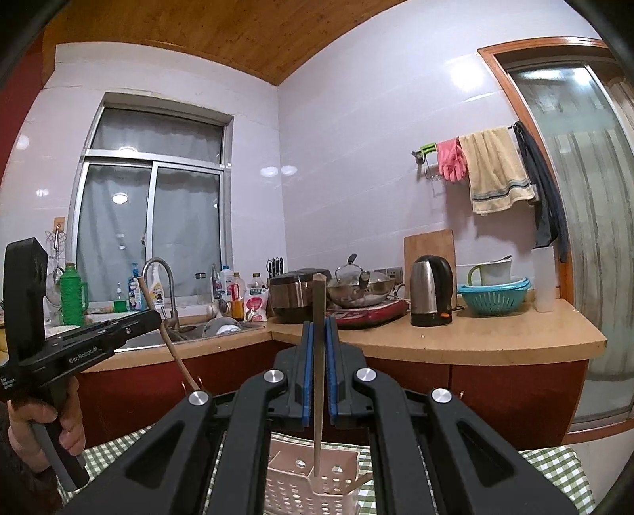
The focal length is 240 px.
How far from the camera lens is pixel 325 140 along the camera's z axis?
152.3 centimetres

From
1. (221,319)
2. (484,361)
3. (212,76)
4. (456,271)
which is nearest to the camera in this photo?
(484,361)

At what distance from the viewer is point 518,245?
0.762 m

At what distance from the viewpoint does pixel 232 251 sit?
153.1 centimetres

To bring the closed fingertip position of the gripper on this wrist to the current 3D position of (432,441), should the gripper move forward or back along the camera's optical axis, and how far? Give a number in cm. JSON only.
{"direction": "back", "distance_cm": 7.4}

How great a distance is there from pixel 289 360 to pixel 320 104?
1929 mm

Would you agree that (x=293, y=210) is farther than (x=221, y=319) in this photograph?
Yes

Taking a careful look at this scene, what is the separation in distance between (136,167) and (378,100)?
1.644 meters

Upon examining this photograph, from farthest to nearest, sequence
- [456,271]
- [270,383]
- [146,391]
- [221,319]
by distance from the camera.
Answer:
[221,319], [456,271], [146,391], [270,383]

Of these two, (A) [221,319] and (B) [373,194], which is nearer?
(A) [221,319]

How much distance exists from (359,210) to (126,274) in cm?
147.8

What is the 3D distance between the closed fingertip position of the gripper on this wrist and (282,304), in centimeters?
100.2

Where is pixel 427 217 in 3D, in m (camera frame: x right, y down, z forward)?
(0.525, -0.244, 1.075)

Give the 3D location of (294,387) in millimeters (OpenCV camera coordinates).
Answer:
(-8, 42, 78)

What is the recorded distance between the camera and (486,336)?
50.2cm

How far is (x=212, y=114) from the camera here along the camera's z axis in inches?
59.06

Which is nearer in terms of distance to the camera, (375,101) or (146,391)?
(146,391)

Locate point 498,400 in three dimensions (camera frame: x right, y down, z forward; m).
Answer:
(0.426, 0.315, 0.393)

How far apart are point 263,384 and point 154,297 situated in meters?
1.433

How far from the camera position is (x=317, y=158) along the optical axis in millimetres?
1579

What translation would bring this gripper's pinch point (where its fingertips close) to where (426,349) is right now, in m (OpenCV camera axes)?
(0.261, 0.162, 0.397)

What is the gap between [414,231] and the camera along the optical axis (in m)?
1.128

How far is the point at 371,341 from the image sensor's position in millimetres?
674

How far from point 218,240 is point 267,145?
0.880 m

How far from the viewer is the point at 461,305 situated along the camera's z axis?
92.9 cm

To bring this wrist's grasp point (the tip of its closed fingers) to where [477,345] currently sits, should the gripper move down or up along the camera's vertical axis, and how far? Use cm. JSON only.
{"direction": "down", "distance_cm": 14.5}

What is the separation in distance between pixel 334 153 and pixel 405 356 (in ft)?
4.388
